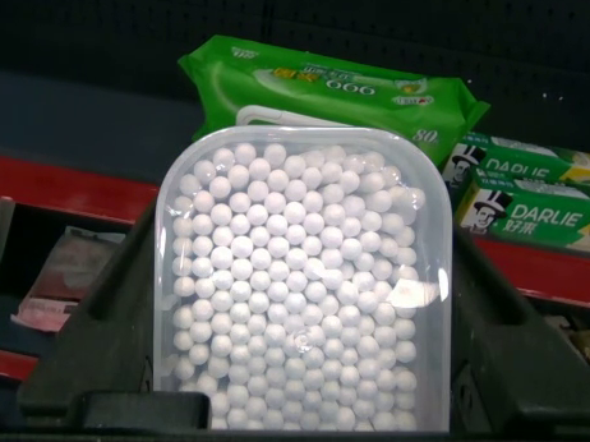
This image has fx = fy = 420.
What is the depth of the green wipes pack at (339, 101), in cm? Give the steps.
Actual size ≈ 19.4 cm
Opposite edges: (197, 86), (479, 117)
Size in the image = √((479 − 197)² + (117 − 86)²) = 284 px
Depth = focal length × actual size ÷ size in the image = 420 × 19.4 ÷ 284 = 28.7 cm
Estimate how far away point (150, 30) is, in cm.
58.9
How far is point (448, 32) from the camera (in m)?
0.53
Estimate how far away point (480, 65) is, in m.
0.55
